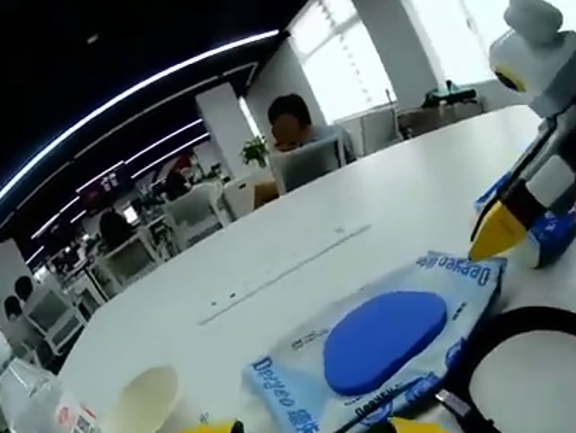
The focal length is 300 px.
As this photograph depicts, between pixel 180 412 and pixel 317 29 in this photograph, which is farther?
pixel 317 29

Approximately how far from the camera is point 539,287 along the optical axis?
6.95 inches

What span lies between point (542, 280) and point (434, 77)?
293.8 cm

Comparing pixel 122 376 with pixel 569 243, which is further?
pixel 122 376

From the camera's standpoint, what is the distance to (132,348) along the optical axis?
427mm

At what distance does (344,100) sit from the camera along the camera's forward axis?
406.7 centimetres

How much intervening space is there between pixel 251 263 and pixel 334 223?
16.0 cm

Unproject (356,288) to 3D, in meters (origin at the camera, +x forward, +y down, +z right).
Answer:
(0.303, 0.076, 0.072)

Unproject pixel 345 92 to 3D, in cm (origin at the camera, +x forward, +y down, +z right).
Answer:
(395.3, -178.3, 74.9)

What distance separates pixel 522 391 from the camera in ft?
0.368

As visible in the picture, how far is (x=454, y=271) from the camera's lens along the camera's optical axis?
0.731ft

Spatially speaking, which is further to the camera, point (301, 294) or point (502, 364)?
point (301, 294)

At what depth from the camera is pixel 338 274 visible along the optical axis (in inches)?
13.78

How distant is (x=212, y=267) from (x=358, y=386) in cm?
49.3

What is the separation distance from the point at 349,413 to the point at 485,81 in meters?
2.678

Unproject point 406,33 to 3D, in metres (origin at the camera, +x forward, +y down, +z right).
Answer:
(2.463, -1.937, 1.088)

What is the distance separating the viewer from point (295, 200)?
822 millimetres

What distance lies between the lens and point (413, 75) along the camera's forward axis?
8.794ft

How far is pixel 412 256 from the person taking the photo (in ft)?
1.028

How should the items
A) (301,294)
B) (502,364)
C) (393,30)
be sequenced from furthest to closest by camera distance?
(393,30)
(301,294)
(502,364)

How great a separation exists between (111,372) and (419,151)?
90.8 cm

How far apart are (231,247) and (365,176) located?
1.239ft

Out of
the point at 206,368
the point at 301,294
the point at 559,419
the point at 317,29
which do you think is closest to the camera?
the point at 559,419
